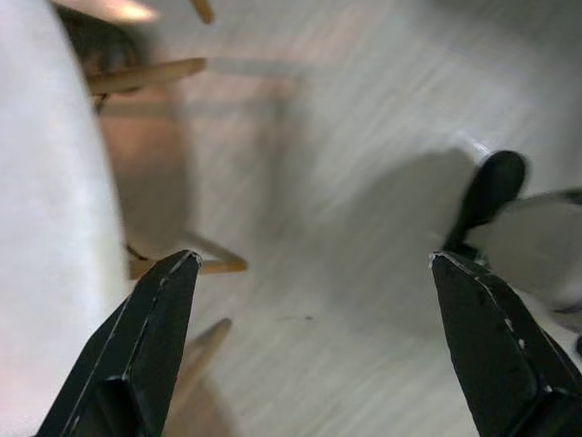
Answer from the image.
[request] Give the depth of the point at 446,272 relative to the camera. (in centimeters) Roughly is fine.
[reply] 10 centimeters
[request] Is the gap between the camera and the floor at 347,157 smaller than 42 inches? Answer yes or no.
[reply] yes
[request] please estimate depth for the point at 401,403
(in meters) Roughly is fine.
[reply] 0.65 meters
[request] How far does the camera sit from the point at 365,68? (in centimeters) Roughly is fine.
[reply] 59 centimeters
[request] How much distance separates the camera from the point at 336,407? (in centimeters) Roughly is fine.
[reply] 68 centimeters
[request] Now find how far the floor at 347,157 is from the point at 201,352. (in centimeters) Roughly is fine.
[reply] 45 centimeters
